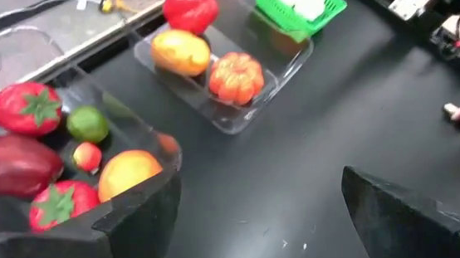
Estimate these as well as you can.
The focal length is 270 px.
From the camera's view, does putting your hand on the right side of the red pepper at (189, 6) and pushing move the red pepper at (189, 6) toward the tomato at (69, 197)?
Yes
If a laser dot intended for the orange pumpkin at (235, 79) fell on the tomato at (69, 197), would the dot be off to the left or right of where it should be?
Left
